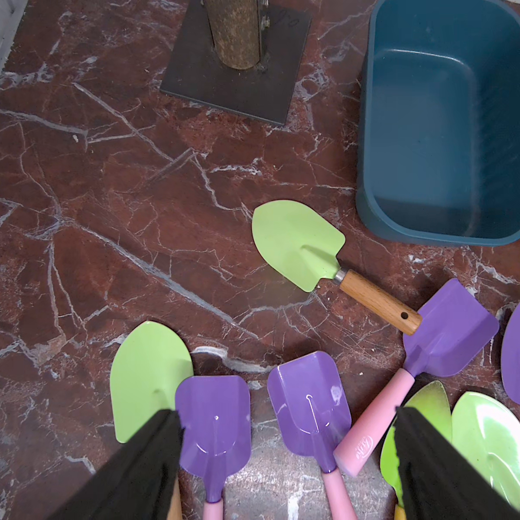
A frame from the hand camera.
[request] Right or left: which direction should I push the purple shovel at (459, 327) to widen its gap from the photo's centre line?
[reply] right
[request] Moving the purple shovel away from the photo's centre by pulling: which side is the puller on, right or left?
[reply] right
